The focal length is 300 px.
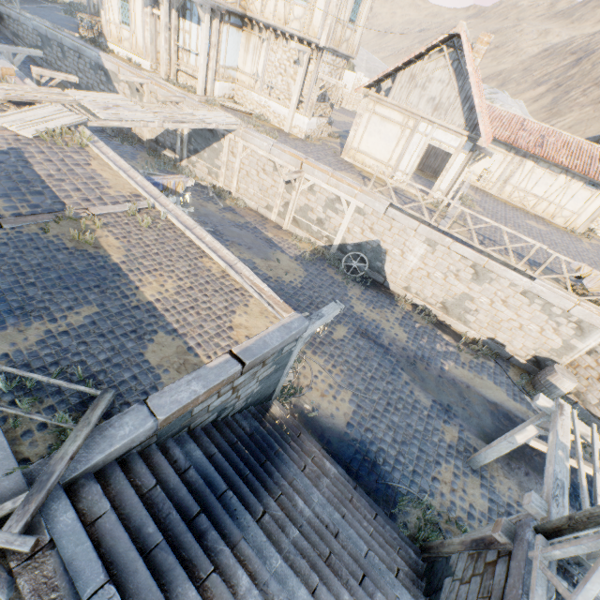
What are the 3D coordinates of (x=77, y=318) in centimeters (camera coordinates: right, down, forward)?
(-331, 27, 446)

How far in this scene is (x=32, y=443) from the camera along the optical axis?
3209 mm

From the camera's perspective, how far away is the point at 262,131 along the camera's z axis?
14.5m

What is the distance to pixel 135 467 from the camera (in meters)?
3.75

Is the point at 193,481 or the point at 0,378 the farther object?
the point at 193,481

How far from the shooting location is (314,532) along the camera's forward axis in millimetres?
4750

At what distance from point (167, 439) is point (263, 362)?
6.24 feet

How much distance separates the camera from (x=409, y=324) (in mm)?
12398

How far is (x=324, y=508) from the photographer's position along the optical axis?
552 cm

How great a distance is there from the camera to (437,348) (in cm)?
1181

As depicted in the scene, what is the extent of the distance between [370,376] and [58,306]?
823cm

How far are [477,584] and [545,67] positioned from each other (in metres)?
86.1

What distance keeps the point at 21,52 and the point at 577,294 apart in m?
24.6

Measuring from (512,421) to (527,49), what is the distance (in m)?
102

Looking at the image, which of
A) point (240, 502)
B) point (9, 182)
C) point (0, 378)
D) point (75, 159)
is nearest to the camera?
point (0, 378)

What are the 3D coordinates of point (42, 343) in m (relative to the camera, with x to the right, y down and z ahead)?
(-3.46, 0.59, 4.03)

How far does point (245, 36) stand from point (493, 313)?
60.4ft

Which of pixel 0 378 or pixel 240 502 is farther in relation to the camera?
pixel 240 502

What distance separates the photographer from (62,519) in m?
2.81

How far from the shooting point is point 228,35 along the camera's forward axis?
49.9 ft

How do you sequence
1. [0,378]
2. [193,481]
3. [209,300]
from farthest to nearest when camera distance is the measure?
[209,300]
[193,481]
[0,378]

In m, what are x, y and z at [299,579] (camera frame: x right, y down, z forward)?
(-0.01, 3.72, 3.99)
